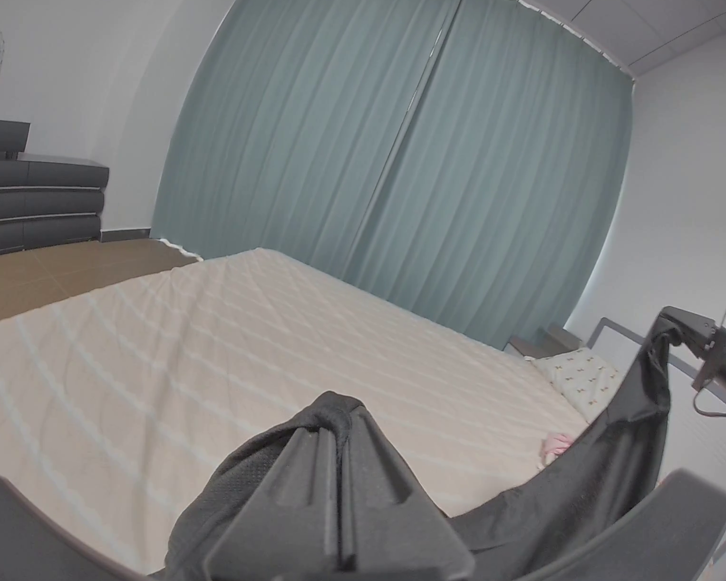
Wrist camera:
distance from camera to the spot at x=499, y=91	4.0 ft
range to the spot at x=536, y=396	2.8 ft
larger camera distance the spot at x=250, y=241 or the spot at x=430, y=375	The spot at x=250, y=241
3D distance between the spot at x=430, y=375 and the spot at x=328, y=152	4.6 ft
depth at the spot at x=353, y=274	5.2 ft
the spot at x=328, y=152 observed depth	4.7 ft
